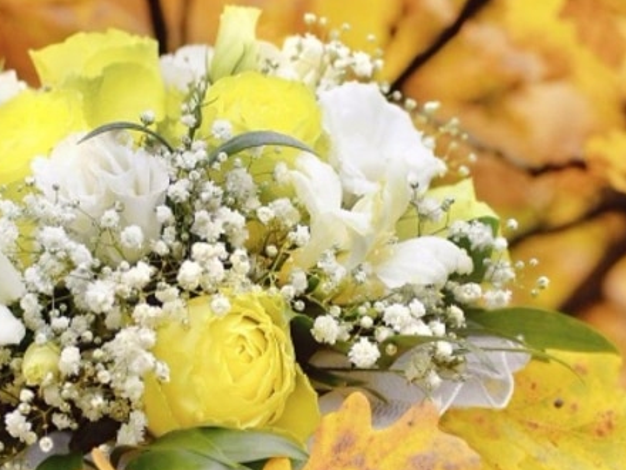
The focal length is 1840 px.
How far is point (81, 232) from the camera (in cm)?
62.0
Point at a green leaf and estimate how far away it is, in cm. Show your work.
Pixel: (208, 456)
Edges: (125, 465), (302, 446)
Span in the image = √((302 - 125)² + (465 - 446)²) = 178 px
Actual span ≈ 5.7 cm
Depth = focal length · actual span / span in the image = 1840 · 5.7 / 178 = 58.9 cm
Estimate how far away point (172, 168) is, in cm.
62.5
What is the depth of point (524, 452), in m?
0.697
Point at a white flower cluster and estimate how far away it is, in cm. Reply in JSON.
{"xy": [140, 232], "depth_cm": 60.7}
